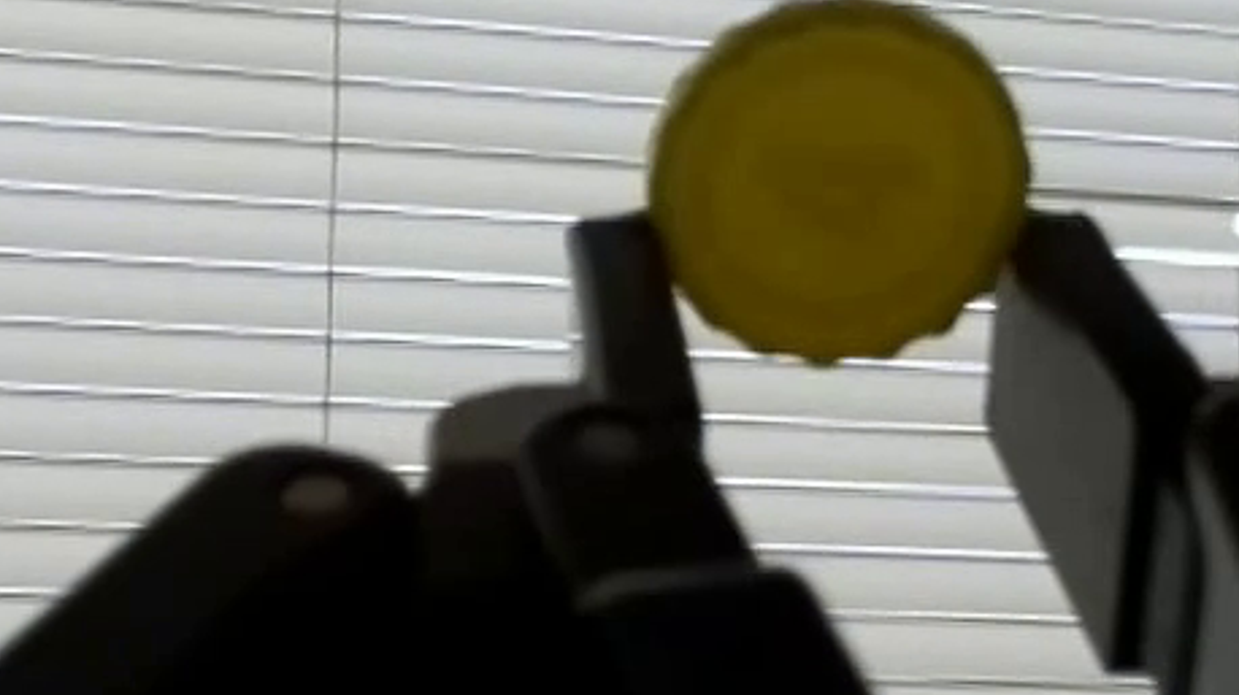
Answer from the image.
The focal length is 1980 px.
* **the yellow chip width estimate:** 3 centimeters
